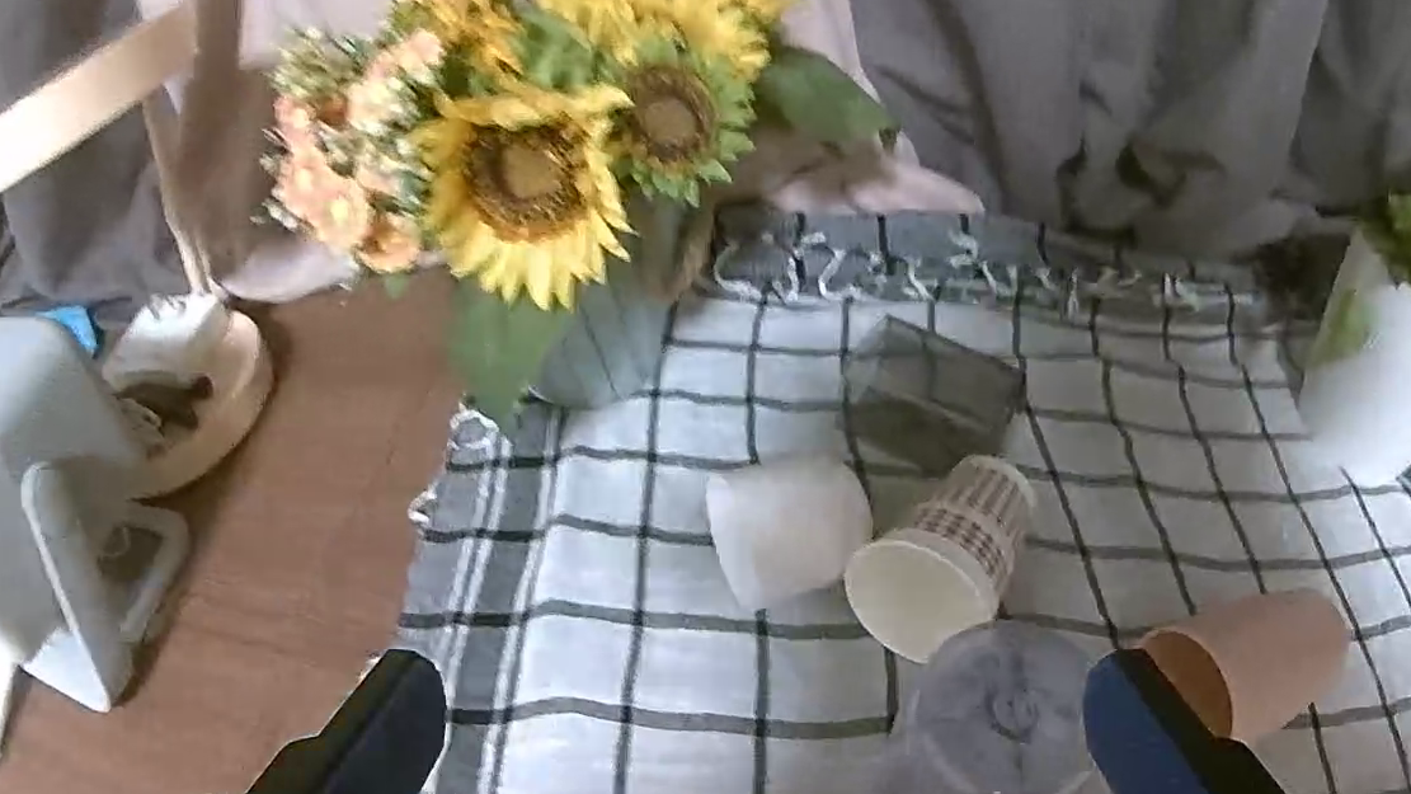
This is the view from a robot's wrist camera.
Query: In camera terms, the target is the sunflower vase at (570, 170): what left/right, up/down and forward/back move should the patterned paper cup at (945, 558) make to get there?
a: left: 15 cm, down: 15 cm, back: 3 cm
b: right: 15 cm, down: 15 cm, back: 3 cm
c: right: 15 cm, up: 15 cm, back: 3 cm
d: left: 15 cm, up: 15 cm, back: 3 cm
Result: d
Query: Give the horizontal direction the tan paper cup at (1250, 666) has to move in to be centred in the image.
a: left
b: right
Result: a
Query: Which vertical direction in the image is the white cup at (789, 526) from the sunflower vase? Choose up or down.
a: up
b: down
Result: b
